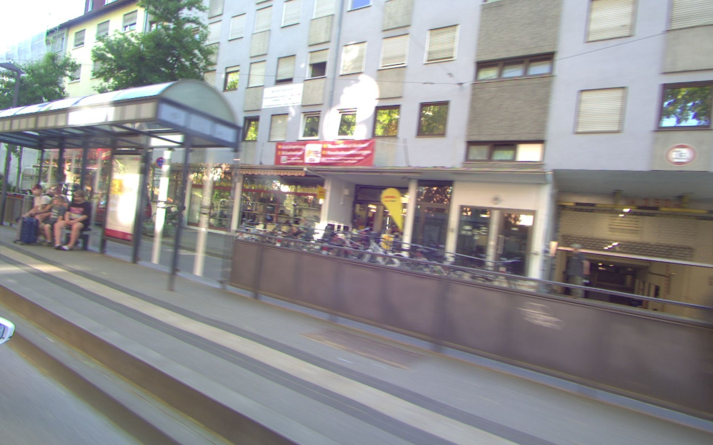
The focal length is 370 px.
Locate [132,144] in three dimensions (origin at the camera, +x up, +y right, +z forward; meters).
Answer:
(1.61, -4.30, 6.96)

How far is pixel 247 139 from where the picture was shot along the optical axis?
1986 cm

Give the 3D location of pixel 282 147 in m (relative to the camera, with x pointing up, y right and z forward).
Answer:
(3.57, -3.26, 15.90)

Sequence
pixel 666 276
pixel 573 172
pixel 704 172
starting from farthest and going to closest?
pixel 666 276 → pixel 573 172 → pixel 704 172

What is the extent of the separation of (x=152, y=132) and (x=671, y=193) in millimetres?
16149

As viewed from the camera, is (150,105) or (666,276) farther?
(666,276)

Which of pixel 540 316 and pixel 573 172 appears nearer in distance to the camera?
pixel 540 316

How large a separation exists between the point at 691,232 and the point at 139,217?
2425cm

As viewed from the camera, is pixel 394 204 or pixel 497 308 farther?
pixel 394 204

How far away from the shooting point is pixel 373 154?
13.6 meters

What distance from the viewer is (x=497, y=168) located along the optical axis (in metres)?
12.5

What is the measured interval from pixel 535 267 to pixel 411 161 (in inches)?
227

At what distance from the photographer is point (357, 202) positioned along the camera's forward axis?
664 inches

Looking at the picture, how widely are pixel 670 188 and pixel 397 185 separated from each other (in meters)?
9.51

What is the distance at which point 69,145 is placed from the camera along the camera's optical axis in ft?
27.2

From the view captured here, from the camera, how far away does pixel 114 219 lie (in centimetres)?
771

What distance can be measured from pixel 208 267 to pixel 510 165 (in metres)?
9.90

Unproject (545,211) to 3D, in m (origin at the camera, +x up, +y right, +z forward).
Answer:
(0.66, 6.01, 11.75)

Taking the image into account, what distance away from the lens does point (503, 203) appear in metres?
12.4

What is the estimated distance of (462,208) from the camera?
1326 centimetres

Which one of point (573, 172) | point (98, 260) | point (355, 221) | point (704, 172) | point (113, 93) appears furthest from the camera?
point (355, 221)

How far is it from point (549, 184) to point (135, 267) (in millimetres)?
11565

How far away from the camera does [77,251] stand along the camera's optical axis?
7.88 m
